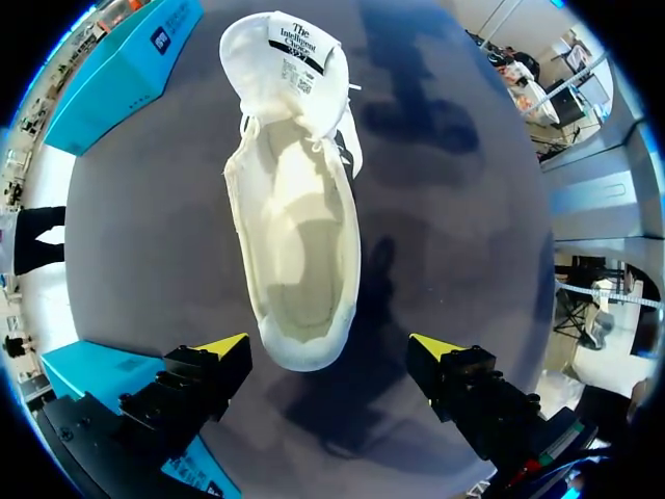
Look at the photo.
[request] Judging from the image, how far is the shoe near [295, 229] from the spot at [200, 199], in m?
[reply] 0.122 m
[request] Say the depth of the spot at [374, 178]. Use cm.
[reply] 22.2 cm
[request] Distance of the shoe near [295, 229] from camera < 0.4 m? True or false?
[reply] true
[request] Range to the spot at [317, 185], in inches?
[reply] 8.0 in
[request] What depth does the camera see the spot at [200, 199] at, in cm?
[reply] 21.4 cm
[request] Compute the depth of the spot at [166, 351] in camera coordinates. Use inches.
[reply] 8.3 in
